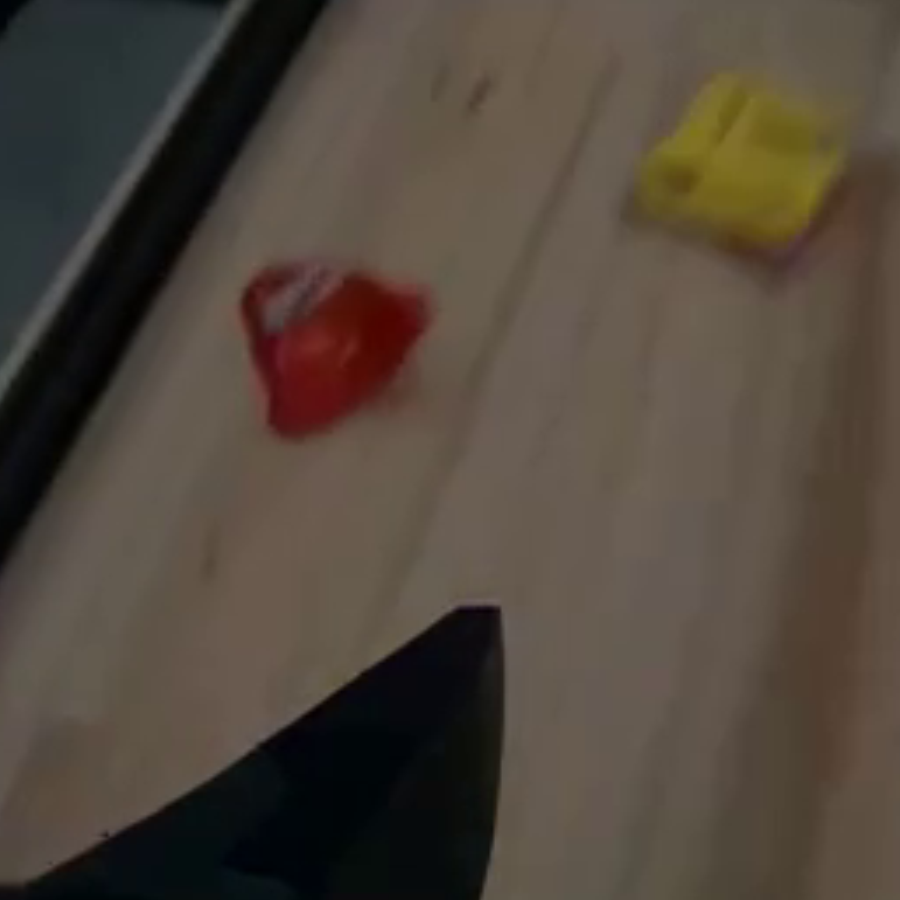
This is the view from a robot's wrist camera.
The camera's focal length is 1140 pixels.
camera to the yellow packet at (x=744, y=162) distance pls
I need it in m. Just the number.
0.440

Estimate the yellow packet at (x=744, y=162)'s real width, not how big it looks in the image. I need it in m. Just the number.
0.069

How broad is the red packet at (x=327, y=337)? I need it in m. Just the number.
0.063

